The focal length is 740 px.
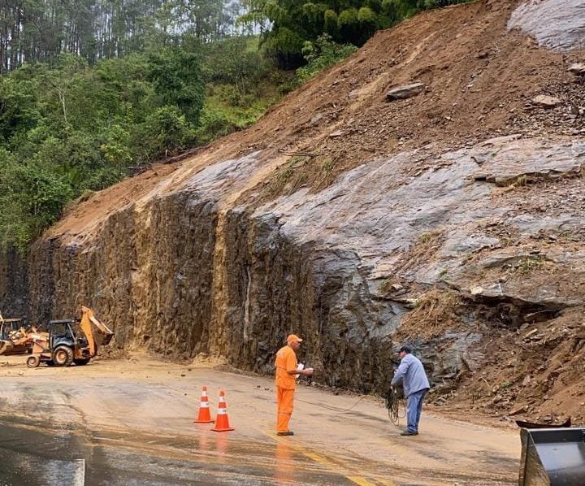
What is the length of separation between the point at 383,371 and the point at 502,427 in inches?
154

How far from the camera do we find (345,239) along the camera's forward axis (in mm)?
17844

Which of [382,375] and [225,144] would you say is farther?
[225,144]

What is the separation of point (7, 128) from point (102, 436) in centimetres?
4952

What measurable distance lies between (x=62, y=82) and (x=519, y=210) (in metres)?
46.2

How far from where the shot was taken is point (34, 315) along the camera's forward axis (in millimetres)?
37688

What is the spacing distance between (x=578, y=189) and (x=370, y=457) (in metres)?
9.63

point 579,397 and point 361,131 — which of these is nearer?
point 579,397

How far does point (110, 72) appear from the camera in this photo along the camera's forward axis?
56.7m

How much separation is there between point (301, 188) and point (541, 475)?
53.9 feet

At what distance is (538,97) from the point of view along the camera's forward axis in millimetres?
20203

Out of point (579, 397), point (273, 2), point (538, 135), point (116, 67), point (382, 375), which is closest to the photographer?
point (579, 397)

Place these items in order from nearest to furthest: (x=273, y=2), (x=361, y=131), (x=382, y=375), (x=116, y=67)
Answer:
(x=382, y=375)
(x=361, y=131)
(x=273, y=2)
(x=116, y=67)

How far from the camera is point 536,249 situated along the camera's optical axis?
48.0 ft

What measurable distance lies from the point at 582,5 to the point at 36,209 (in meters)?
28.5

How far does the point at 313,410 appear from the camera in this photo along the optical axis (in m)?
13.7

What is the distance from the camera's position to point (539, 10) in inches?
948

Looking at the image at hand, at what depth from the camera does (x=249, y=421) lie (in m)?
12.4

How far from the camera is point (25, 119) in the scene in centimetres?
5506

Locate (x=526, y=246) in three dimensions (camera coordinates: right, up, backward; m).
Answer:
(4.67, -0.07, -14.80)

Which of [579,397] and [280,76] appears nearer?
[579,397]

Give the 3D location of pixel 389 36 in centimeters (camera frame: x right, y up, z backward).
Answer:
(391, 829, -2988)

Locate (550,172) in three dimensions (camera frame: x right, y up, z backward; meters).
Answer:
(5.89, 1.60, -16.95)
